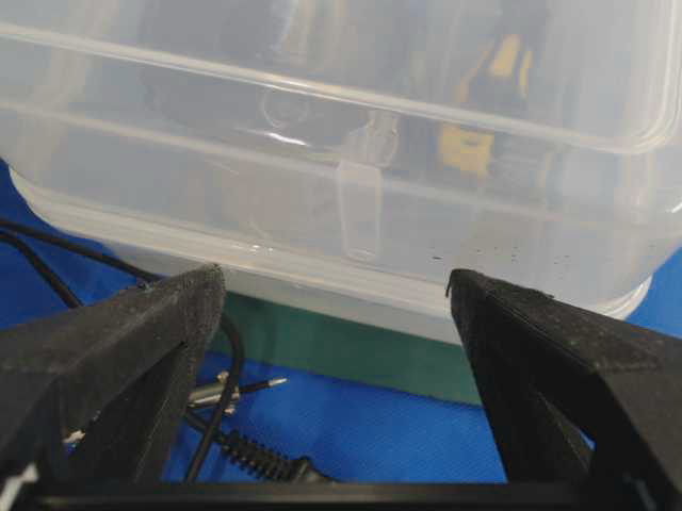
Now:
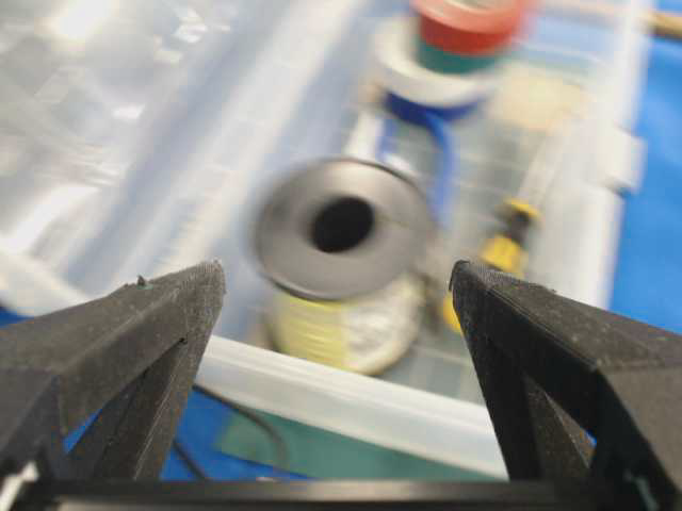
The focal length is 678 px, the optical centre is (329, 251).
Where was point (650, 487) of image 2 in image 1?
on the gripper
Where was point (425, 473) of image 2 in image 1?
[409, 353]
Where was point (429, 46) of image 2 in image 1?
out of view
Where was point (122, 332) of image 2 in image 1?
on the gripper
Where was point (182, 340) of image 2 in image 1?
on the gripper
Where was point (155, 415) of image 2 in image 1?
on the gripper
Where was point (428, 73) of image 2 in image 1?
out of view
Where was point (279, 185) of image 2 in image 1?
out of view
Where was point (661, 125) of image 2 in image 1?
out of view
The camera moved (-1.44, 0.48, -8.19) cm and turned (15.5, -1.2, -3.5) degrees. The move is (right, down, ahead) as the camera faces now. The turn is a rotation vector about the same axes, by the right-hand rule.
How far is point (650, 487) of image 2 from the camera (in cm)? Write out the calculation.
In image 1: it moves with the camera, so can't triangulate
Estimated depth ≈ 8.4 cm
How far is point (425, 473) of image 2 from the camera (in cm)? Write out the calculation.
In image 1: (409, 353)
Lens distortion: small
Corrected for the turn = (409, 353) rotated by (-15.5, 1.2, 3.5) degrees = (418, 560)
Shift in y = 560 - 473 = 87 px
Pixels from centre = 560 - 251 = 309 px
Depth = (focal length * move down - pixels from centre * move ahead) / shift = (678 * 0.48 - 309 * (-8.19)) / 87 = (325.44 - (-2530.71)) / 87 = 2856.15 / 87 = 32.8 cm
